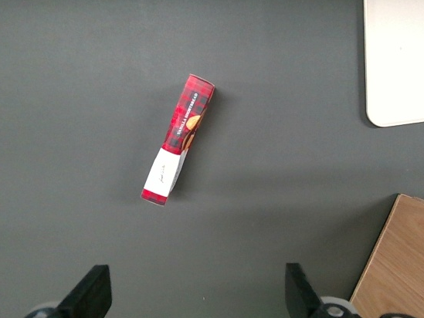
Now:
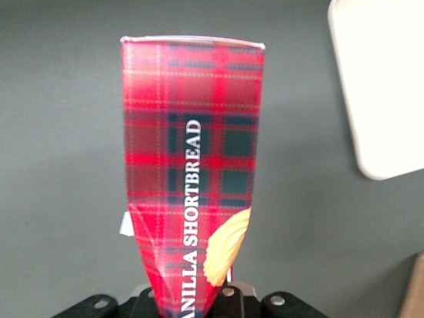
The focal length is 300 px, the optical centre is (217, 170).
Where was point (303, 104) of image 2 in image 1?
[332, 58]
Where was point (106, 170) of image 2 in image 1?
[169, 84]
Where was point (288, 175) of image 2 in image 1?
[311, 113]
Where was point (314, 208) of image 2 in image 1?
[326, 143]
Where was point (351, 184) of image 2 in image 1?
[356, 128]
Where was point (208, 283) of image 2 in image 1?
moved
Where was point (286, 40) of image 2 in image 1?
[328, 5]
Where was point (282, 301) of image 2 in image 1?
on the gripper
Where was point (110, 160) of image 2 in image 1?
[174, 75]
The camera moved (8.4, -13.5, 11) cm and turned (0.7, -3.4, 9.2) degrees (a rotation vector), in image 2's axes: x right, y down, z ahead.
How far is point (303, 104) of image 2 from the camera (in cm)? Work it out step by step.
In image 1: (332, 58)
Lens distortion: small
With the camera's turn undone = (332, 58) rotated by (-0.7, 3.4, -9.2) degrees = (333, 41)
Parallax in y = 41 - 104 = -63 px
Pixels from centre = 41 - 170 = -129 px
Depth = (focal length × move down - pixels from centre × move ahead) / parallax = (300 × (-13.5) - (-129) × 11) / (-63) = (-4050 - (-1419)) / (-63) = -2631 / (-63) = 41.8 cm
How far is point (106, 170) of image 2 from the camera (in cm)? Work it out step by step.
In image 1: (169, 84)
Lens distortion: small
With the camera's turn undone = (169, 84) rotated by (-0.7, 3.4, -9.2) degrees = (175, 96)
Parallax in y = 96 - 170 = -74 px
Pixels from centre = 96 - 170 = -74 px
Depth = (focal length × move down - pixels from centre × move ahead) / parallax = (300 × (-13.5) - (-74) × 11) / (-74) = (-4050 - (-814)) / (-74) = -3236 / (-74) = 43.7 cm
